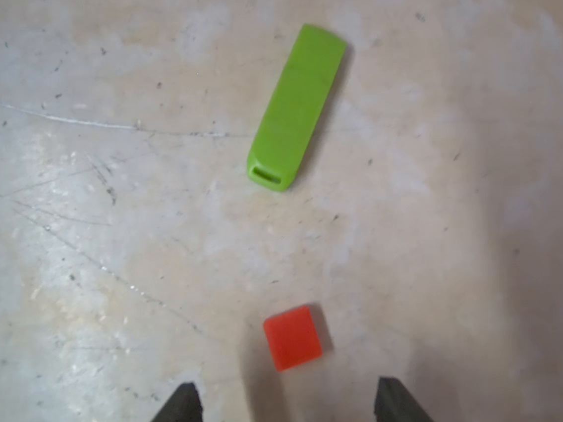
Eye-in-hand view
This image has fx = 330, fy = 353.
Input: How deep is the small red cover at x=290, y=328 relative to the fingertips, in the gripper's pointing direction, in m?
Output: 0.026 m
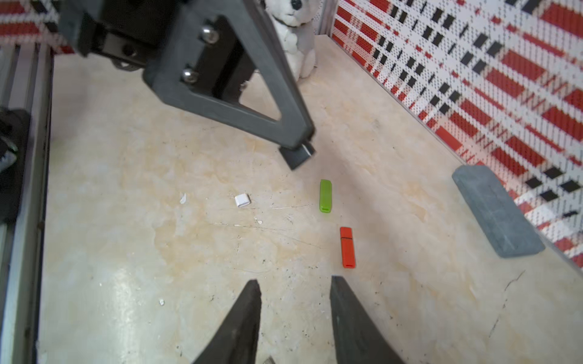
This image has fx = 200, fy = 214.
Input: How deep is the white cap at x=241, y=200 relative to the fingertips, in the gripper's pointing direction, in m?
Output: 0.204 m
